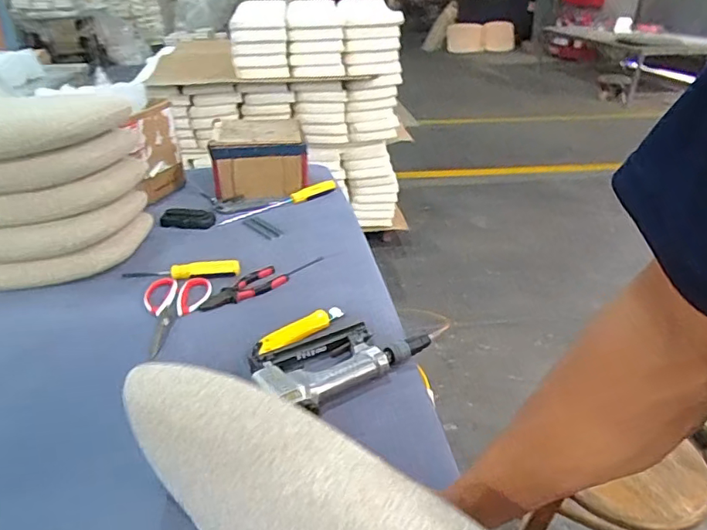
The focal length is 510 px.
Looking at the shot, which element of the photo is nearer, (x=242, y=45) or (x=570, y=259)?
(x=242, y=45)

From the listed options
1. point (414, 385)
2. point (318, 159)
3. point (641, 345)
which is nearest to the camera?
point (641, 345)

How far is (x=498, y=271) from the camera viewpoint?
2428mm

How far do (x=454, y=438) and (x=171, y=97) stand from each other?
164.9 cm

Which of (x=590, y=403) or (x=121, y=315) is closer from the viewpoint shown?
(x=590, y=403)

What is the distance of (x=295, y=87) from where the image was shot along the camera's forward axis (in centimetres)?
213.9

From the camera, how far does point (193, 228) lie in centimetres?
105.0

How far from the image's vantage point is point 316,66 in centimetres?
208.6

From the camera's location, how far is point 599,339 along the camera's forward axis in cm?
33.6

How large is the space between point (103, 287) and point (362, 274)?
44.3 cm

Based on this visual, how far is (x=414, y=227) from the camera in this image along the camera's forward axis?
2.771 meters

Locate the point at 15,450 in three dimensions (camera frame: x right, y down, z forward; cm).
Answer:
(-38.5, 21.1, 57.0)

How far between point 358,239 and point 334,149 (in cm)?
137.2

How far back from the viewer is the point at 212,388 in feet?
1.219

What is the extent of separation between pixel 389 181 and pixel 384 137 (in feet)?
0.711

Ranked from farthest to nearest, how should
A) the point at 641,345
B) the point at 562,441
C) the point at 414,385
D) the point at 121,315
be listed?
1. the point at 121,315
2. the point at 414,385
3. the point at 562,441
4. the point at 641,345

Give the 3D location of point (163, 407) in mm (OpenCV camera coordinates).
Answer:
(-143, 107, 380)

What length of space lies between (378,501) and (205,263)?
65.3 cm

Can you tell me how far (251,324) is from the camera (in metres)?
0.790

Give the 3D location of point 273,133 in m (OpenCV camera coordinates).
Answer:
(-0.192, -0.313, 1.211)

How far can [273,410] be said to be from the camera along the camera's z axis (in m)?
0.350

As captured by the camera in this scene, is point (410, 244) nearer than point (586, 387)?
No

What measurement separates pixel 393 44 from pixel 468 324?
113.7cm
